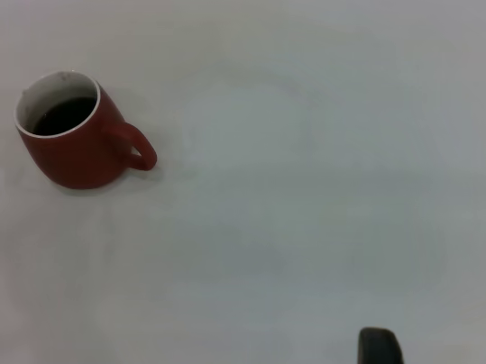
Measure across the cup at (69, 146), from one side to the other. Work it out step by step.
Real size: about 9.6 cm
Edges: (42, 170), (115, 106)
Apparent size = sqrt((115 - 42)^2 + (170 - 106)^2) = 97 px
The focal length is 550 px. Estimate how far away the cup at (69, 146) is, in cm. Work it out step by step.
Depth = focal length * real size / apparent size = 550 * 9.6 / 97 = 54.4 cm
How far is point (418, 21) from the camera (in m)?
0.68
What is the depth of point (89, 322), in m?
0.50
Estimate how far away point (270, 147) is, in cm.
59.4
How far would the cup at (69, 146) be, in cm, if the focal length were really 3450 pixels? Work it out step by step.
Depth = focal length * real size / apparent size = 3450 * 9.6 / 97 = 341.4 cm
